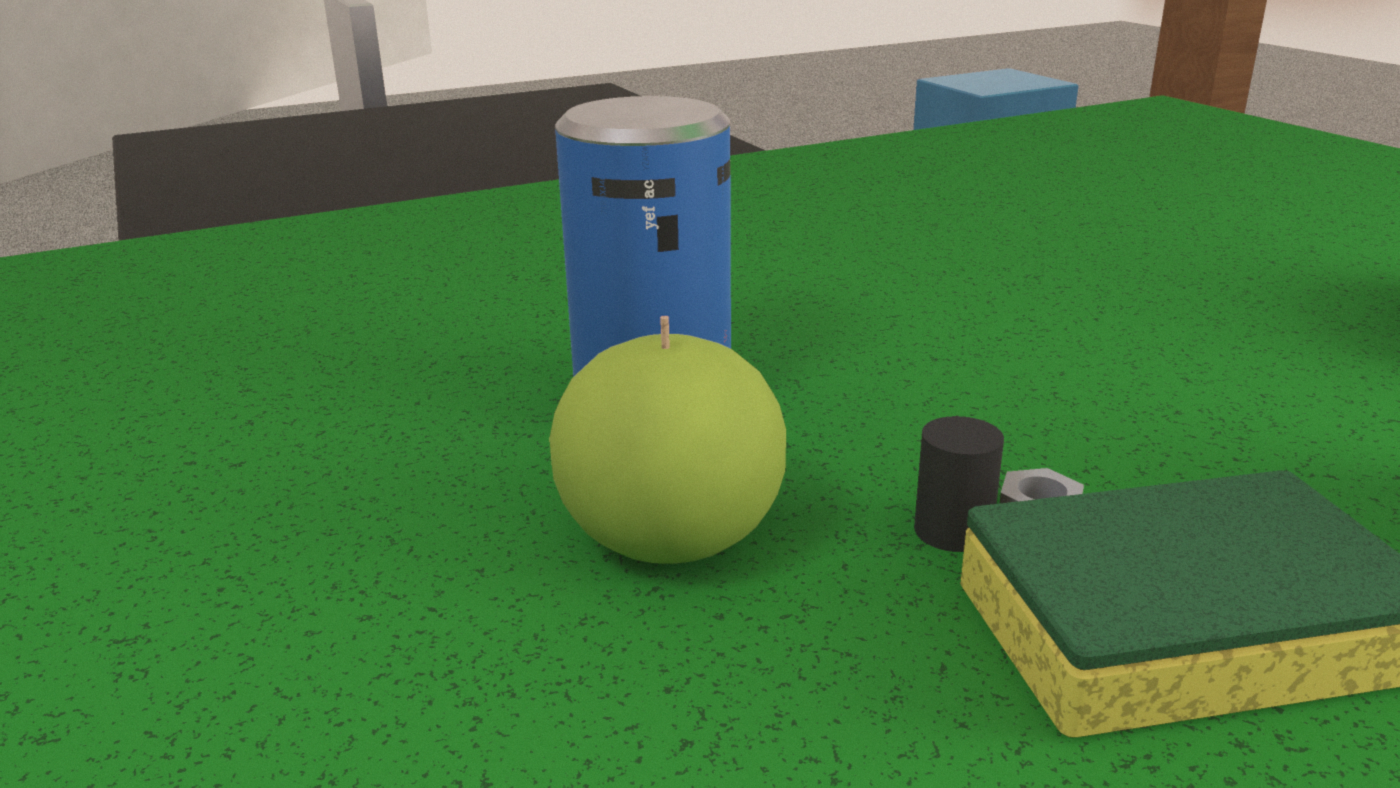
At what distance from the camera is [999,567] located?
0.32 m

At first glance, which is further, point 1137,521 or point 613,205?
point 613,205

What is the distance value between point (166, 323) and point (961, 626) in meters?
0.43

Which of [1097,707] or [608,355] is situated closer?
[1097,707]

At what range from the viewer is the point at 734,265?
24.57 inches

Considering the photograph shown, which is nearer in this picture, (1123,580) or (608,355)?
(1123,580)

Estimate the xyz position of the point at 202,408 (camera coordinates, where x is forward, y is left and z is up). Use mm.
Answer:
(473, 212, -6)

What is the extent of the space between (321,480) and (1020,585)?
25.7 cm

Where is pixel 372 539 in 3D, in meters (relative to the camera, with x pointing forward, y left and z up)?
(0.381, 0.112, -0.050)

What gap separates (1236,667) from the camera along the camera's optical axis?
289 millimetres

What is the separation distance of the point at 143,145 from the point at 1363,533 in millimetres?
1599

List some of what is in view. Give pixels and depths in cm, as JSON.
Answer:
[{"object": "sponge", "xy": [1185, 599], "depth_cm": 29.6}, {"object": "cylinder", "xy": [955, 477], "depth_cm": 35.7}]

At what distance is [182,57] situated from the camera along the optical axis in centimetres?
395.2

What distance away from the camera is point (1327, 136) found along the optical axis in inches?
34.28

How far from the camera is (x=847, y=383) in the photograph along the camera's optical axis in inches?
19.10

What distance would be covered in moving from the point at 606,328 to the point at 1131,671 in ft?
0.74

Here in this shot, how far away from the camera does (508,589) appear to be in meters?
0.35

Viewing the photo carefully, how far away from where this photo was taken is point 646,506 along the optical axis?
0.33m
